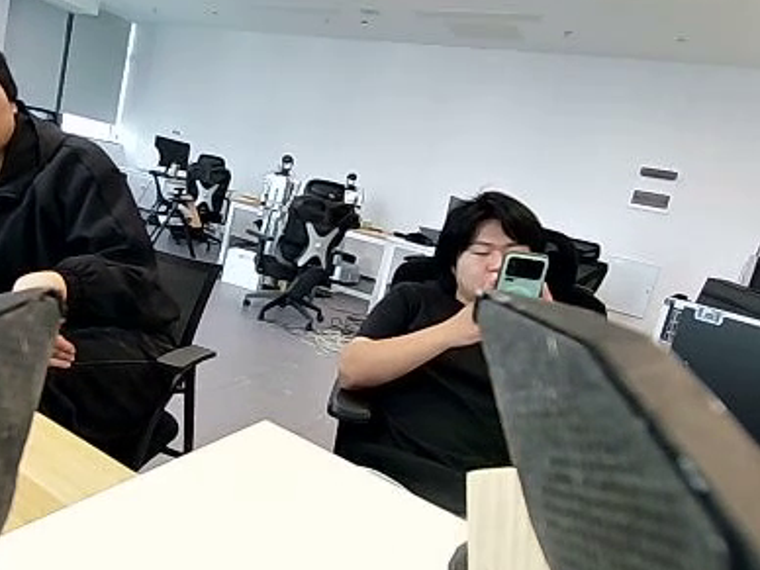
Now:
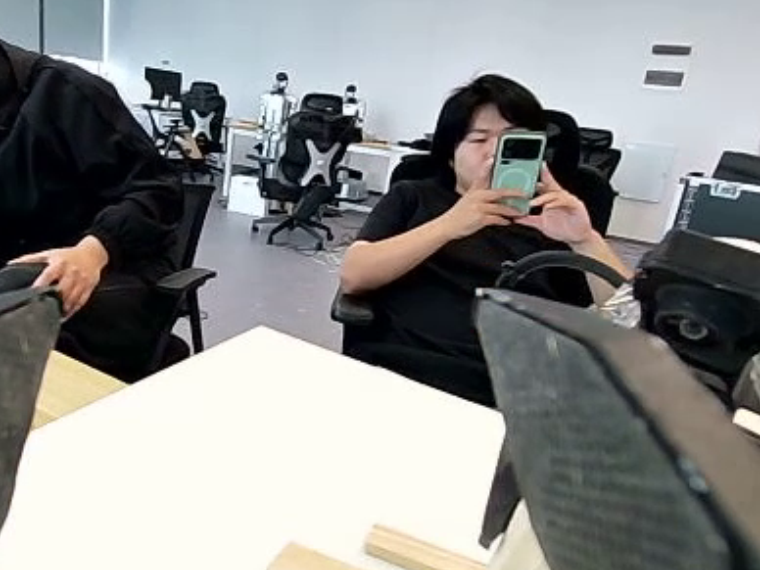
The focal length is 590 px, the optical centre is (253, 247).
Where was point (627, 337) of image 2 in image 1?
on the gripper
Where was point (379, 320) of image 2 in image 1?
[375, 420]
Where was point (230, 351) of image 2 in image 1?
[229, 447]
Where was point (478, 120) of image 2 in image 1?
[482, 233]
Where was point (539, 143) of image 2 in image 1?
[542, 265]
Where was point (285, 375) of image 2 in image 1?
[288, 476]
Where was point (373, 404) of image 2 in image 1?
[374, 517]
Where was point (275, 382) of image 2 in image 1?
[278, 484]
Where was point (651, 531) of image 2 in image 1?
on the gripper
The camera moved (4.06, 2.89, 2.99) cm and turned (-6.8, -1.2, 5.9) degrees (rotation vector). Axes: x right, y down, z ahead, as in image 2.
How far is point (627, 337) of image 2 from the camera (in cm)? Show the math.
Match in image 1: it moves with the camera, so can't triangulate
Estimated depth ≈ 6.9 cm
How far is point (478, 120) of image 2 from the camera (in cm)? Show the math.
Match in image 1: (482, 233)
Lens distortion: small
Without the rotation = (482, 233) rotated by (6.8, 1.2, -5.9) degrees = (493, 137)
Shift in y = 137 - 120 = 17 px
Pixels from centre = 137 - 247 = -110 px
Depth = (focal length * move down - pixels from centre * move ahead) / shift = (590 * 2.89 - (-110) * 2.99) / 17 = (1705.1 - (-328.9)) / 17 = 2034 / 17 = 119.6 cm
